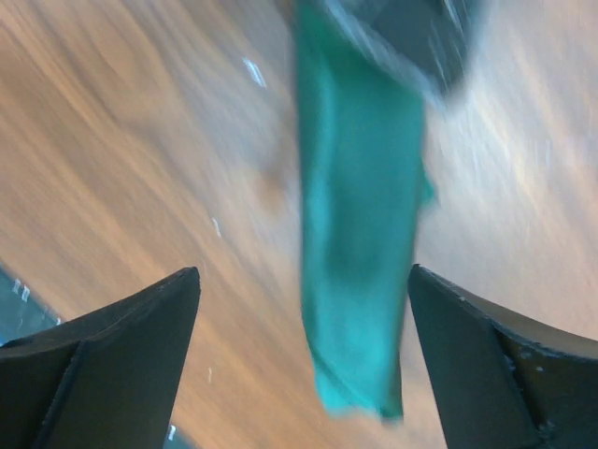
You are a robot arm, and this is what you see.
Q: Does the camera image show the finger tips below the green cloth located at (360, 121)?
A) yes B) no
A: A)
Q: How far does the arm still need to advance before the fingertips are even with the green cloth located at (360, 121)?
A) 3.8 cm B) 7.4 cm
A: B)
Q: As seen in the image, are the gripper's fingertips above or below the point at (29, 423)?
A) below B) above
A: B)
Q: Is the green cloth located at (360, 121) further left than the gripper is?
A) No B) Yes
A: A)
